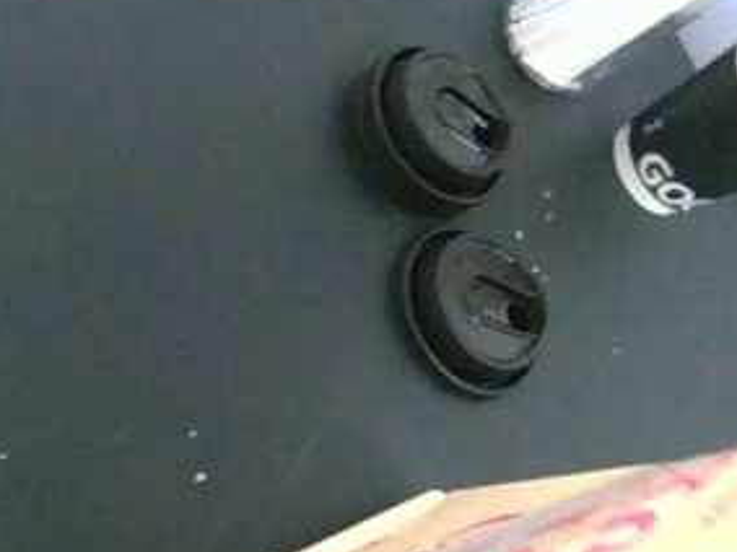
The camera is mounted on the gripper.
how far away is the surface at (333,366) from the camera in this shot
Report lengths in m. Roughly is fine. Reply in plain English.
The photo places the surface at (333,366) at a depth of 0.45 m.
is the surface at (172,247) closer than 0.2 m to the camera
No
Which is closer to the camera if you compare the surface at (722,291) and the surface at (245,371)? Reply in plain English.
In the depth comparison of the surface at (722,291) and the surface at (245,371), the closer one is the surface at (245,371).
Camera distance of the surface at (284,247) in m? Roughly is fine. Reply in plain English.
The photo places the surface at (284,247) at a depth of 0.46 m.
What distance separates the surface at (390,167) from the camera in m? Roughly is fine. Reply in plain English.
In camera coordinates, the surface at (390,167) has a depth of 0.50 m.
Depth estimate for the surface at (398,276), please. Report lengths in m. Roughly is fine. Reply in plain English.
The estimated depth of the surface at (398,276) from the camera is 0.50 m.
